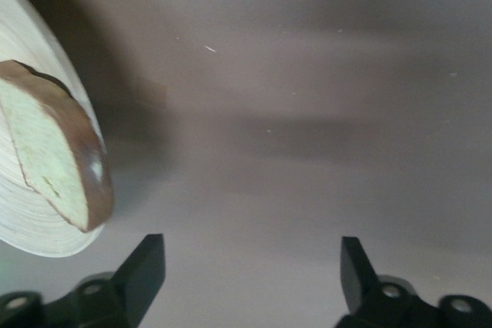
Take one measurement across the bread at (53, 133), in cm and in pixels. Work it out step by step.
Real size ≈ 13.8 cm
Endpoints: (30, 68), (88, 231)
Size in pixels = sqrt((88 - 30)^2 + (231 - 68)^2) = 173 px
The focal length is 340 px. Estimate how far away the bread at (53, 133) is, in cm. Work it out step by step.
Depth = focal length * real size / size in pixels = 340 * 13.8 / 173 = 27.1 cm
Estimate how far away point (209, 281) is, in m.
0.390
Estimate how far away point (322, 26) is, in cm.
23.6
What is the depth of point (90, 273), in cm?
44.5
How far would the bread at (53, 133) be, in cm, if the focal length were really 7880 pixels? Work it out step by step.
Depth = focal length * real size / size in pixels = 7880 * 13.8 / 173 = 628.6 cm
